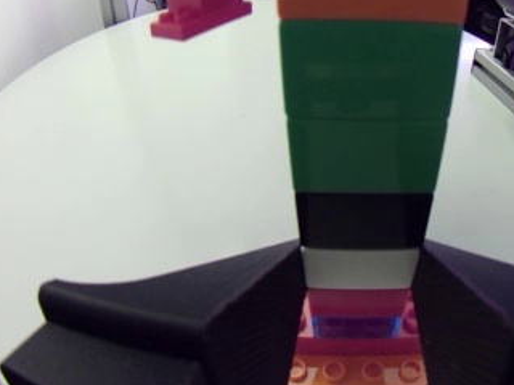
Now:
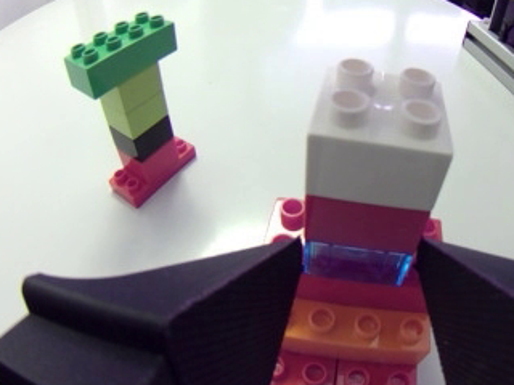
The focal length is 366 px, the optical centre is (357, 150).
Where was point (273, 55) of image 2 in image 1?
hidden
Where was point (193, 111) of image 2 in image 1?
[226, 145]
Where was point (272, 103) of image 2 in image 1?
hidden
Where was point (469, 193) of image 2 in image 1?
[470, 209]
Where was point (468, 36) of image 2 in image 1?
[475, 63]
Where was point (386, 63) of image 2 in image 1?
hidden
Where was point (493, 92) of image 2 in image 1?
[498, 115]
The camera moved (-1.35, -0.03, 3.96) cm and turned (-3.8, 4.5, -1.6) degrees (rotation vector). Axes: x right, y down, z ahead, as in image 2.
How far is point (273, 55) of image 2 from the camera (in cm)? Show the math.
Same point in image 1: hidden, so can't triangulate
Depth ≈ 37.9 cm
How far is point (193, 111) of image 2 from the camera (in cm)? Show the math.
Same point in image 1: (226, 145)
Lens distortion: too large to triangulate
Depth ≈ 29.1 cm
